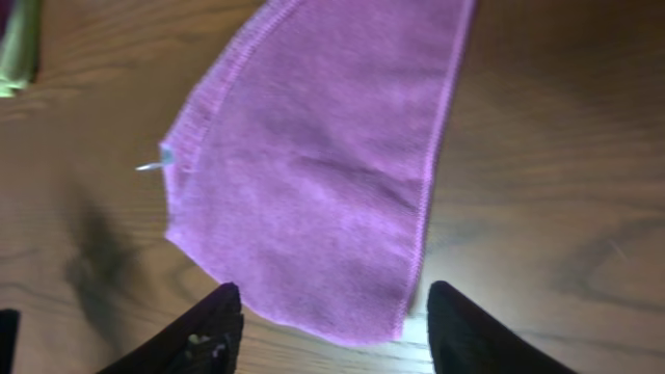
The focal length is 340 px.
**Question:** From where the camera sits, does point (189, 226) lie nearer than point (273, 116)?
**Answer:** Nope.

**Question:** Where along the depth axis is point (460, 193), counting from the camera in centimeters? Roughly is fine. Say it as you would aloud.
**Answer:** Twenty-one centimetres.

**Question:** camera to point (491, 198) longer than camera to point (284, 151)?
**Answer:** Nope.

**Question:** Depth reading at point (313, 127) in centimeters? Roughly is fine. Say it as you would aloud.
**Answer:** Twenty-five centimetres.

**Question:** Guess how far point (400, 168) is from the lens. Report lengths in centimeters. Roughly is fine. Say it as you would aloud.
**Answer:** Twenty-two centimetres.

